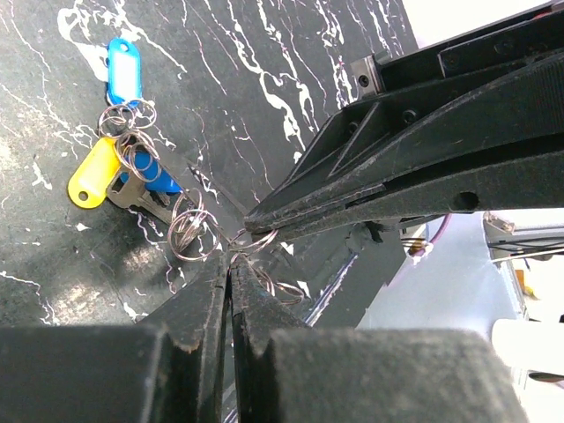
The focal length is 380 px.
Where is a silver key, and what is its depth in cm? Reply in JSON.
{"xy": [129, 196], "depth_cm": 23.7}
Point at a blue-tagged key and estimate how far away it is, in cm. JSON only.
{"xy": [124, 61], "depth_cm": 24.5}
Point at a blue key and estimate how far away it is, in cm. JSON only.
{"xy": [161, 185], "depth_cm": 23.8}
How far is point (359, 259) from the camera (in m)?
0.402
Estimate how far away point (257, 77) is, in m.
0.335
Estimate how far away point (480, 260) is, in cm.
64.9
